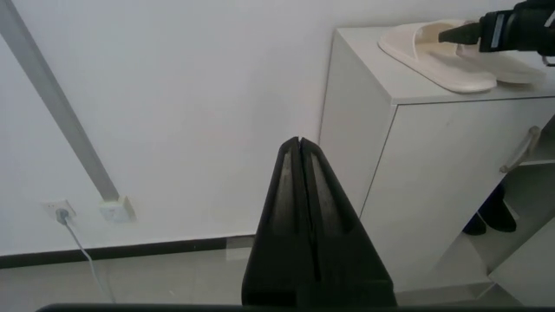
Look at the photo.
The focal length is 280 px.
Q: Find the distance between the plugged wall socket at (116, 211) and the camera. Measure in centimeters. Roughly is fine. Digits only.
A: 81
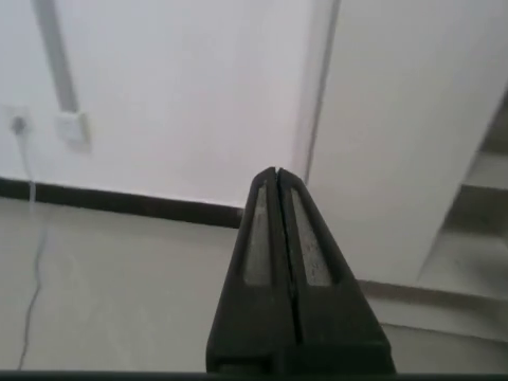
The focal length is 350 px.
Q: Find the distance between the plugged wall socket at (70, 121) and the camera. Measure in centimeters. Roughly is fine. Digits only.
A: 88
